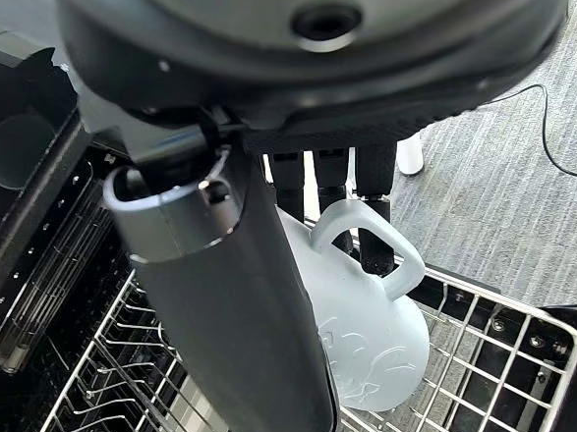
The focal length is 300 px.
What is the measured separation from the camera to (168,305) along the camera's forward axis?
0.233 feet

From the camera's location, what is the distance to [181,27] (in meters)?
0.042

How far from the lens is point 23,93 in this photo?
188 mm

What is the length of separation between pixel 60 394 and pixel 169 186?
0.363 metres

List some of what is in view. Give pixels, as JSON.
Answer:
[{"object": "mug", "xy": [368, 336]}]

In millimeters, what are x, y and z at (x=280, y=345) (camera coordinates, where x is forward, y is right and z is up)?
(77, -2, -34)

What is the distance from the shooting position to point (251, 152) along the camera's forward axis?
2.67 inches

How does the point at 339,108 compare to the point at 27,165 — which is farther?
the point at 27,165

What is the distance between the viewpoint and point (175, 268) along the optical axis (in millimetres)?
65

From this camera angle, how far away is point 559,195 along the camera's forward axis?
61.6 centimetres

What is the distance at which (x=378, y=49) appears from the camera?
44 millimetres

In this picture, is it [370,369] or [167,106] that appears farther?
[370,369]

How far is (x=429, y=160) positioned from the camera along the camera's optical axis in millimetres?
772

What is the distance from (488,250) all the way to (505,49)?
0.707m

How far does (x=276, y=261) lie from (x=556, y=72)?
0.997 meters

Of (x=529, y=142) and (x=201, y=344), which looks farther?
(x=529, y=142)

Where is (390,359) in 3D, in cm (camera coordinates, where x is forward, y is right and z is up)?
(13.7, 4.8, -6.8)

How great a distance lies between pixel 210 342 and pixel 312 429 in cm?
4.8
